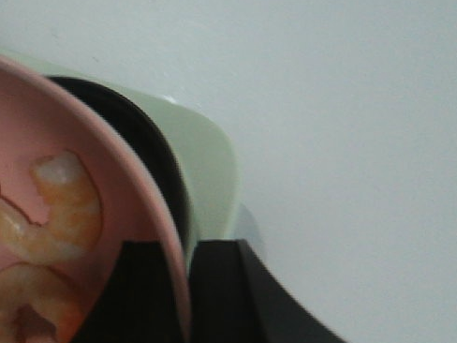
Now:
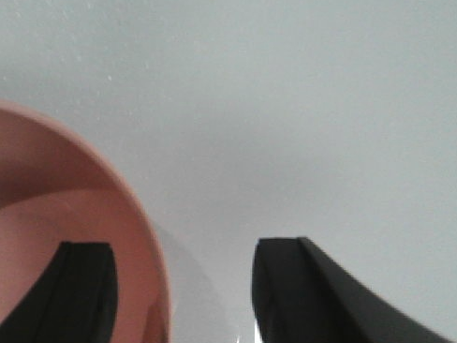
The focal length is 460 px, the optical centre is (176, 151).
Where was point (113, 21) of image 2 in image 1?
[380, 256]
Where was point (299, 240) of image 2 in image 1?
on the gripper
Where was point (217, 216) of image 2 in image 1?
out of view
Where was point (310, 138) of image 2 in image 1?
out of view
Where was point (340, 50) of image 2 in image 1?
out of view
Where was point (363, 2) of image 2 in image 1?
out of view
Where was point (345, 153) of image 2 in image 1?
out of view
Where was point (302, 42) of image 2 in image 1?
out of view
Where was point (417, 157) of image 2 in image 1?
out of view
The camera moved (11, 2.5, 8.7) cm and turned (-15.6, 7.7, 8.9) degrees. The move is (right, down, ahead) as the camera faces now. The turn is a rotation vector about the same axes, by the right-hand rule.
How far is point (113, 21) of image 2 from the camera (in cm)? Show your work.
Match in image 1: (380, 256)
Lens distortion: small
With the camera's turn undone = (380, 256) rotated by (15.6, -7.7, -8.9) degrees = (311, 101)
Disparity in x = 311 - 113 = 198 px
Pixels from centre = 311 - 176 = 135 px
Depth = (focal length * move right - pixels from centre * move ahead) / disparity = (460 * 11 - 135 * 8.7) / 198 = (5060 - 1174.5) / 198 = 3885.5 / 198 = 19.6 cm
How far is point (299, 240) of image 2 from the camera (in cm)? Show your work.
Match in image 1: it moves with the camera, so can't triangulate
Estimated depth: about 10.7 cm
